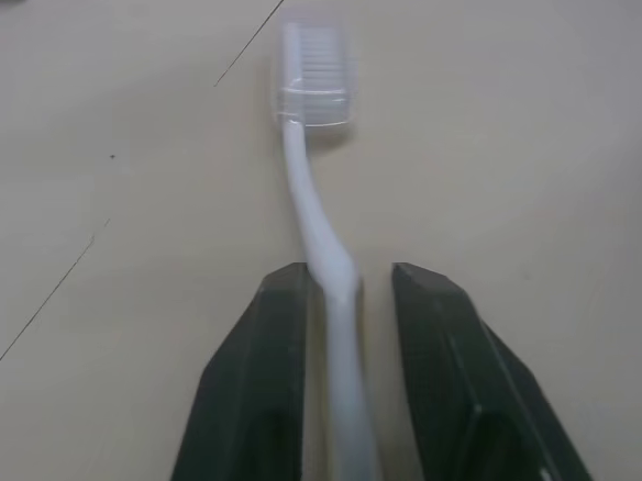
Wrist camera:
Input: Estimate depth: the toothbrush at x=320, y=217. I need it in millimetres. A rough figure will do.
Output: Depth: 105 millimeters.
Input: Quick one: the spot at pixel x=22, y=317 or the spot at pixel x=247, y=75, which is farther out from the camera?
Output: The farther one is the spot at pixel x=247, y=75.
